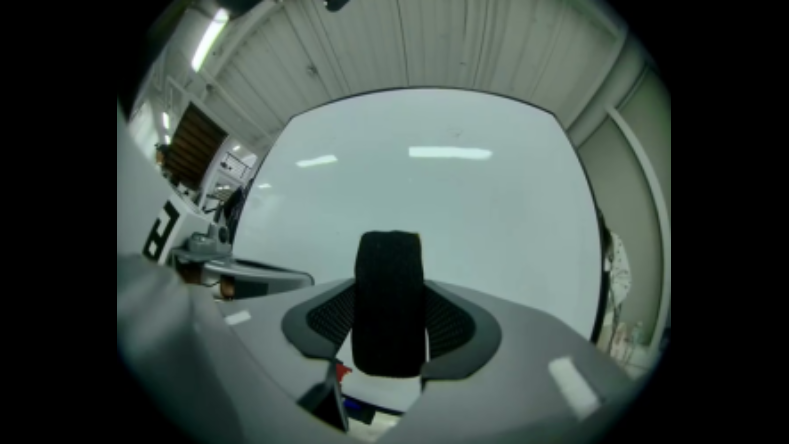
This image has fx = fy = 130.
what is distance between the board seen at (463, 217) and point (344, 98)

563 mm

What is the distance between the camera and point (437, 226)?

209 mm

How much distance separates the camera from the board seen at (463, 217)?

204 mm

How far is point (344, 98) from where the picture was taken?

370 mm

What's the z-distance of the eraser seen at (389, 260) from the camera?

97 mm

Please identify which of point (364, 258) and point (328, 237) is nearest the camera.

point (364, 258)

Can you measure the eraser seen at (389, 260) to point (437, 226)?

136 mm

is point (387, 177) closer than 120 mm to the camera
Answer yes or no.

no

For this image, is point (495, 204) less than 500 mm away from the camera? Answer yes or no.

yes

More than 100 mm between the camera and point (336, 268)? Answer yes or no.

yes

